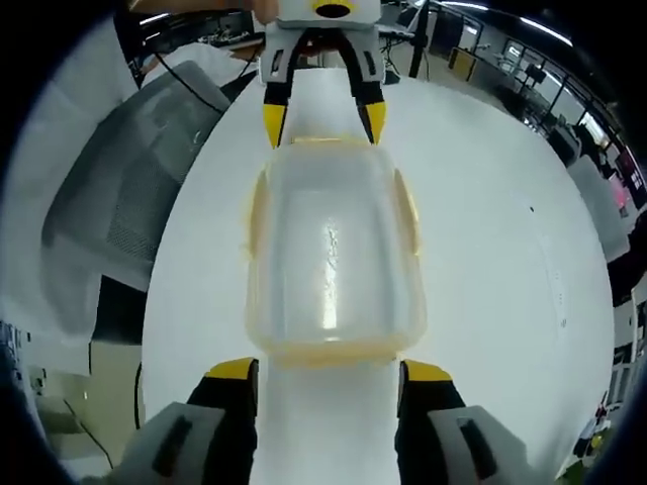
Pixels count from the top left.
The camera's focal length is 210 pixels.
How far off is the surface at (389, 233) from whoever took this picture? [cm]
21.1 centimetres

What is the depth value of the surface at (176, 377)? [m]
0.157 metres

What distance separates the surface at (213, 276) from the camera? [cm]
20.1 centimetres

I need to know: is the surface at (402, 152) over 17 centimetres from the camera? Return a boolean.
True

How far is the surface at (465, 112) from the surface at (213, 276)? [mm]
624 millimetres

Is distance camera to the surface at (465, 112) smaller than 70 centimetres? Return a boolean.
True

